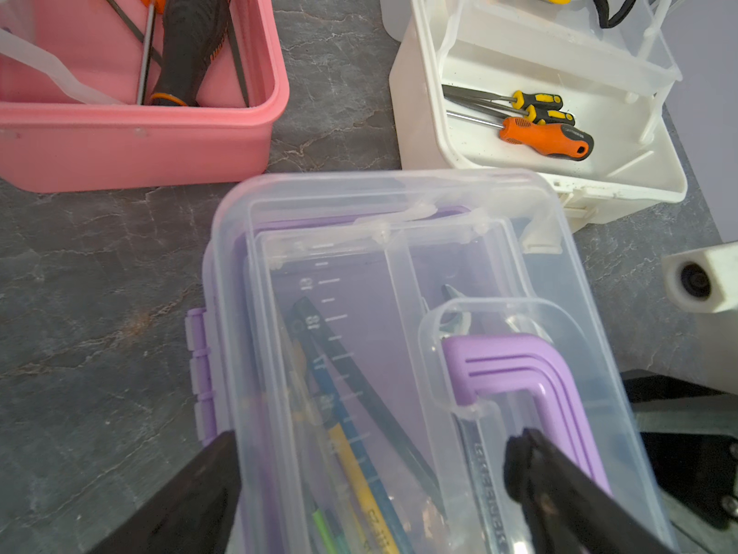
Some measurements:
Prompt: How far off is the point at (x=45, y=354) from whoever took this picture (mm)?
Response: Roughly 163 millimeters

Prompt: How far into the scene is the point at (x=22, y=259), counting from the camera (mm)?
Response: Roughly 168 millimeters

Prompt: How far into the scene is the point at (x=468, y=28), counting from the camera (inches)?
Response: Roughly 8.3 inches

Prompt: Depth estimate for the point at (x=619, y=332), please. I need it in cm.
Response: Roughly 31.6 centimeters

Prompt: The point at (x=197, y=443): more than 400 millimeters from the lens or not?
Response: Nope

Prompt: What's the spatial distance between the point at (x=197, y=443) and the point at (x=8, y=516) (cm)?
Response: Roughly 7.8 centimeters

